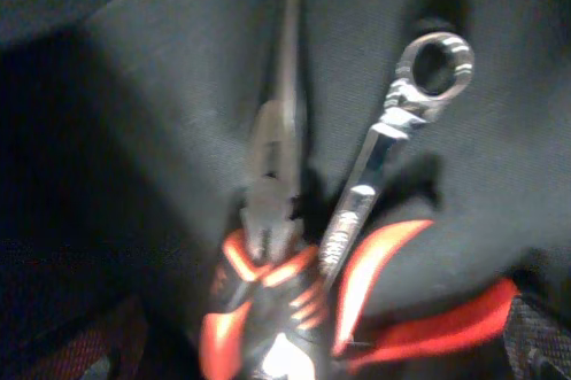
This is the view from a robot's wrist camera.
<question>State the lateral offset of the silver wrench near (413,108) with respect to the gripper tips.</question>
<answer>Something like 2.5 centimeters right.</answer>
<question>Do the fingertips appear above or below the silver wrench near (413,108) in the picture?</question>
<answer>The fingertips appear below the silver wrench near (413,108) in the picture.</answer>
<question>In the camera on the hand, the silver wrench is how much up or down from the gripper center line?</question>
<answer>Jog 4.5 centimeters up.</answer>
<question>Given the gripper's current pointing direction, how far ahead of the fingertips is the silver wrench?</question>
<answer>About 3.2 centimeters, forward only.</answer>
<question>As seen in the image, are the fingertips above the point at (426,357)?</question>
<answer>Yes.</answer>
